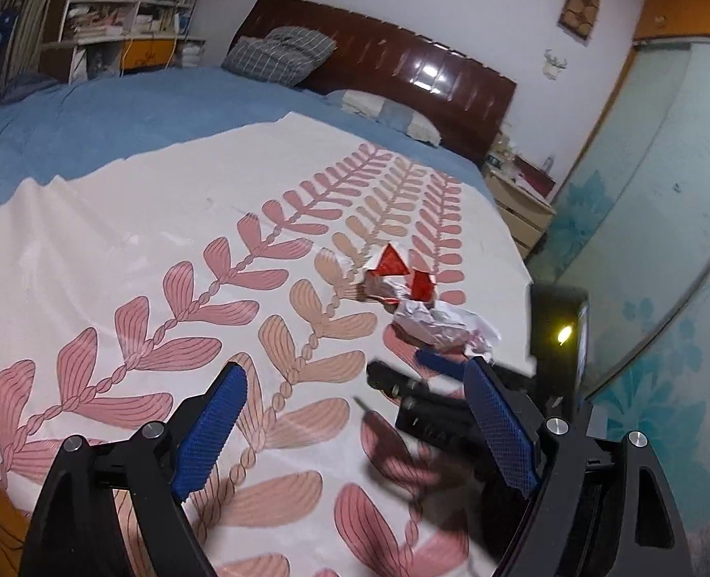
> How far back from the lens is point (444, 211)? Answer in a sentence.
The camera's distance to point (444, 211) comes out to 2.4 ft.
> How far back from the lens is point (545, 276)? Answer in a sentence.
The camera's distance to point (545, 276) comes out to 5.2 ft.
> How far back from the lens is point (574, 203)? Answer in a sentence.
The camera's distance to point (574, 203) comes out to 5.1 ft.
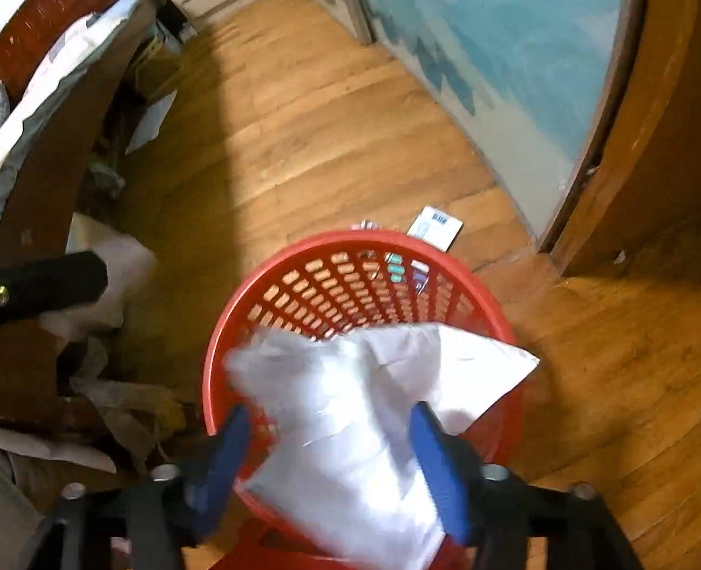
> How far back from the lens is point (203, 236)? Answer in a sentence.
The camera's distance to point (203, 236) comes out to 2.4 ft.
> How far back from the lens is point (529, 326)? Answer in a sentence.
The camera's distance to point (529, 326) comes out to 1.6 ft.
> How far back from the lens is point (494, 359)? Answer in a sentence.
The camera's distance to point (494, 359) comes out to 0.5 ft.
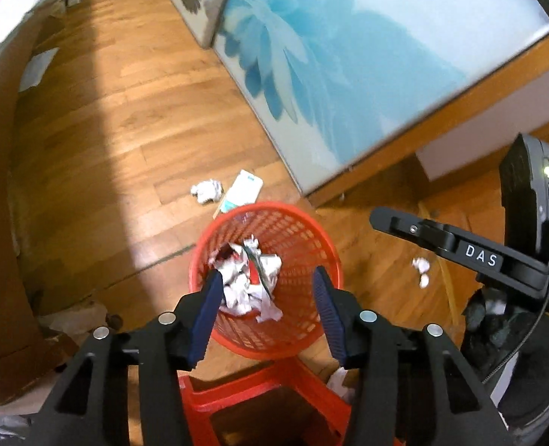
> How far back from the lens is point (409, 138)? Answer in a sentence.
The camera's distance to point (409, 138) comes out to 1.4 ft.
> How far back from the lens is the blue floral sliding door near (323, 60)? Answer in a sentence.
The camera's distance to the blue floral sliding door near (323, 60) comes out to 1.5 ft.
> How far back from the lens is point (172, 102)? Answer in a sentence.
The camera's distance to point (172, 102) comes out to 2.2 ft.
